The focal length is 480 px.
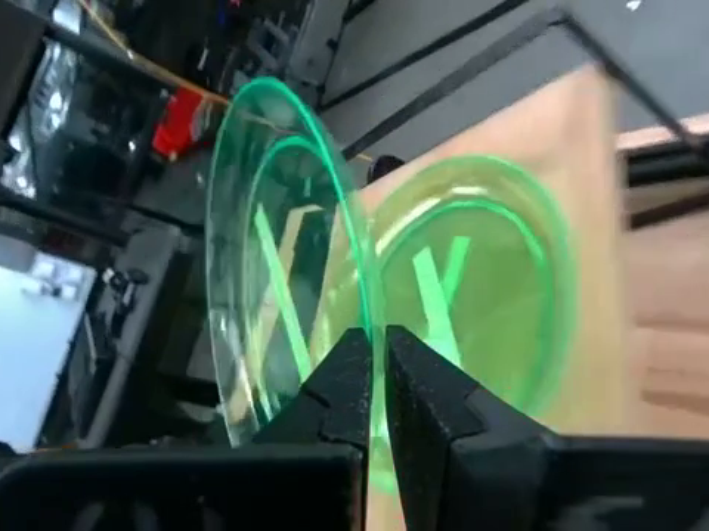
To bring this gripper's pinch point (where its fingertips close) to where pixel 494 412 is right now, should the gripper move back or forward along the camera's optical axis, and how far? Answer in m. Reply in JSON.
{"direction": "back", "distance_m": 0.042}

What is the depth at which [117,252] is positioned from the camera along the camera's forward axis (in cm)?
128.9

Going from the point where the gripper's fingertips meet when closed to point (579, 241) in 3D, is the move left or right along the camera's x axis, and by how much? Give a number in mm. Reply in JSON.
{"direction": "right", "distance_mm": 80}

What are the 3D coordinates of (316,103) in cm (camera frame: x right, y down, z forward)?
(-26.5, -111.9, 330.8)

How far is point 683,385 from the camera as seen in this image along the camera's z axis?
0.903 ft

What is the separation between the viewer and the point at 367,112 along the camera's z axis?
8.859ft

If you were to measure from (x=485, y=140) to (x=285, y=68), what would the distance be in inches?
130.58

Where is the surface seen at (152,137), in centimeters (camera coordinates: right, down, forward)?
(-130.1, -82.2, 301.8)

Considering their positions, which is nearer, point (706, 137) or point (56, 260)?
point (706, 137)

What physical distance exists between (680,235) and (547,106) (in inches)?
5.89

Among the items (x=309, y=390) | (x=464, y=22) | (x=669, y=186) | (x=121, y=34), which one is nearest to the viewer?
(x=309, y=390)

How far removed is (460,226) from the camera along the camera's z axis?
0.239 meters

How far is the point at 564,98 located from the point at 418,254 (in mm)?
99

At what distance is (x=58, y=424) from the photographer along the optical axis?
8.585 ft

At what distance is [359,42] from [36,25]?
188.6cm

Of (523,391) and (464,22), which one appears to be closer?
(523,391)

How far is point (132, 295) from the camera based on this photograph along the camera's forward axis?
0.899 metres

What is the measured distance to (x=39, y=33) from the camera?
8.398ft

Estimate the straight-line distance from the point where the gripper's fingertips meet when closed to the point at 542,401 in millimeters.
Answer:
96

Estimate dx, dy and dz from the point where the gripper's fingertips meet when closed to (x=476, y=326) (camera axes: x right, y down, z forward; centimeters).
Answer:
(4.7, 0.8, 10.2)

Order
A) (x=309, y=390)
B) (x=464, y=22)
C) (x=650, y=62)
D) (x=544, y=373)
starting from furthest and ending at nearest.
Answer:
(x=464, y=22)
(x=650, y=62)
(x=544, y=373)
(x=309, y=390)

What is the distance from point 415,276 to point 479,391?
0.595 feet

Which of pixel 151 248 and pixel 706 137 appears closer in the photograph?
pixel 706 137

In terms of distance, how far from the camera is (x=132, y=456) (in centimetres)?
3.4

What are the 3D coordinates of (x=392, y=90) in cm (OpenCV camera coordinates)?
(19.5, -92.3, 253.9)

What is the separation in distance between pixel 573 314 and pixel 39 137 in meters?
3.294

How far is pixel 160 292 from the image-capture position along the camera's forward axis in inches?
33.85
